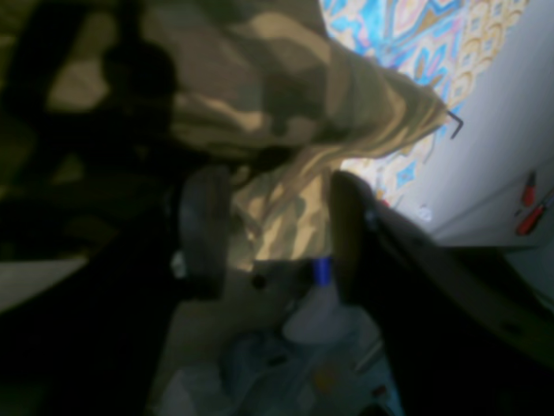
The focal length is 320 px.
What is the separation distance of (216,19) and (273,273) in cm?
139.4

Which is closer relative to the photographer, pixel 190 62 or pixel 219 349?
pixel 190 62

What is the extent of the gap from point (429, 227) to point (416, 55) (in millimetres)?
273

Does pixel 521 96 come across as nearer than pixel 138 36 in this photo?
No

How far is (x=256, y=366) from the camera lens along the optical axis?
4.747 ft

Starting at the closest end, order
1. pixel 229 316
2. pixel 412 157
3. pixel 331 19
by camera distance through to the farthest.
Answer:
pixel 331 19, pixel 412 157, pixel 229 316

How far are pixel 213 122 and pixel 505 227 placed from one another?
79.3 centimetres

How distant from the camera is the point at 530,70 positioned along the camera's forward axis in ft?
1.20

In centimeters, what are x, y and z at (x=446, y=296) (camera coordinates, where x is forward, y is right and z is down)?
(6.1, 3.3, 1.7)

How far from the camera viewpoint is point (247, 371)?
1.45 m

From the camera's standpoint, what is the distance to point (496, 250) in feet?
2.68

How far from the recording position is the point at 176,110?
13.6 cm

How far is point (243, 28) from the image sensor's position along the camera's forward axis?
0.434 feet

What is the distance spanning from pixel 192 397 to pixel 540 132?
5.164ft

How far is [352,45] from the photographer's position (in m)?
0.19

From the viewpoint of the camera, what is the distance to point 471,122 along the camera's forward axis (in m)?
0.34

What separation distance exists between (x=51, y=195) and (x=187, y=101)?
6.5 cm

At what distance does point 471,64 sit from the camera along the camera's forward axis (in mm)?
282

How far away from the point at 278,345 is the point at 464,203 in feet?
4.31

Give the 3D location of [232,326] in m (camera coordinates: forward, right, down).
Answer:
(1.521, -0.217, 0.573)

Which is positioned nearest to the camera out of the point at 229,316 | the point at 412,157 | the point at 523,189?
the point at 412,157

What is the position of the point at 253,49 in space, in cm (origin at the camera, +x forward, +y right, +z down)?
(13.6, -1.0, -6.8)
